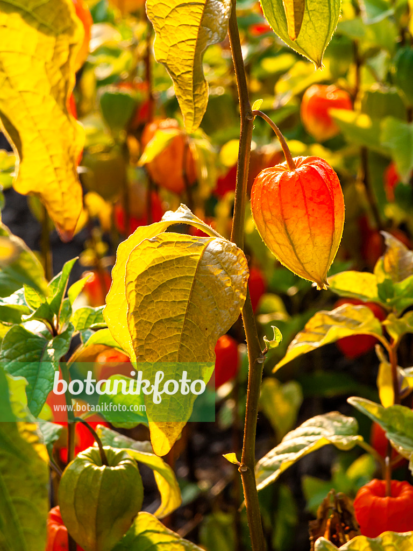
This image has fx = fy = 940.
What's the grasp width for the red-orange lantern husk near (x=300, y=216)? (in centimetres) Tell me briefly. Probably around 3.4cm.
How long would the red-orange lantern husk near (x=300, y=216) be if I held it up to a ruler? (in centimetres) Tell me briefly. Somewhere around 5.0cm.
